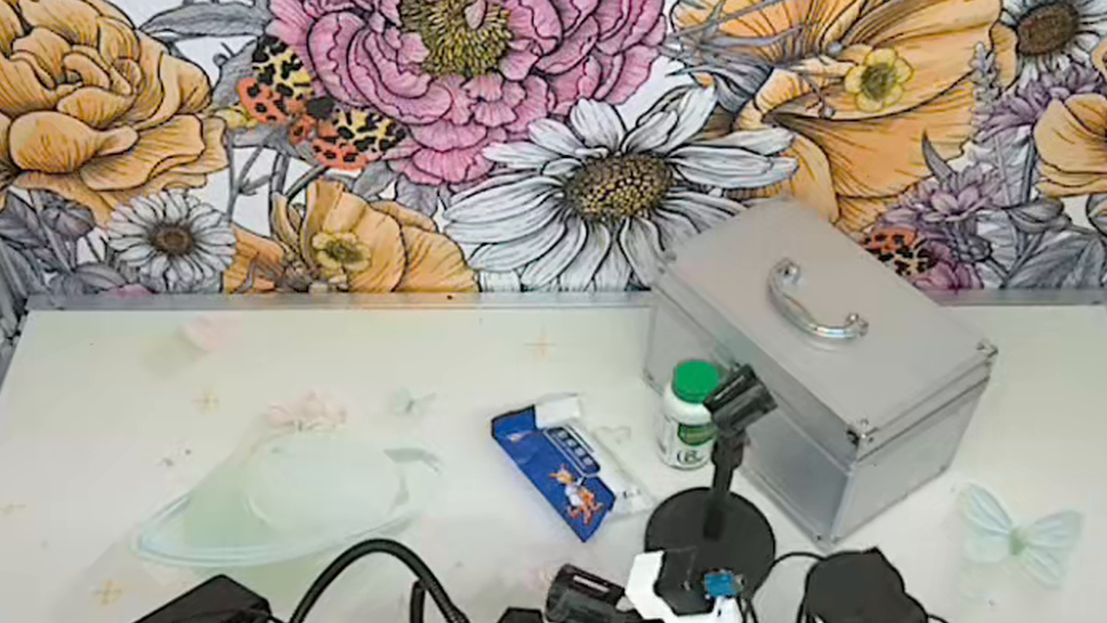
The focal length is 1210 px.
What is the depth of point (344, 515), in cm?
107.7
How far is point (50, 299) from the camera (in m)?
1.274
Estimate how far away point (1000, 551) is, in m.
1.057
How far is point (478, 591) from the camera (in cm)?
104.0
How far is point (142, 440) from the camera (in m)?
1.135
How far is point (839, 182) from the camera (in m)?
1.172
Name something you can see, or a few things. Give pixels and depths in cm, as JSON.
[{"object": "blue white bandage packet", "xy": [550, 440], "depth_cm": 107.9}, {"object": "white bottle green cap", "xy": [684, 436], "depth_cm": 107.2}]
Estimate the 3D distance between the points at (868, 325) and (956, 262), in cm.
32.3
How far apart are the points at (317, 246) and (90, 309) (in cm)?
25.6
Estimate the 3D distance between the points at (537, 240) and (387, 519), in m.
0.341
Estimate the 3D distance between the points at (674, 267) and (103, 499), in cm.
54.8
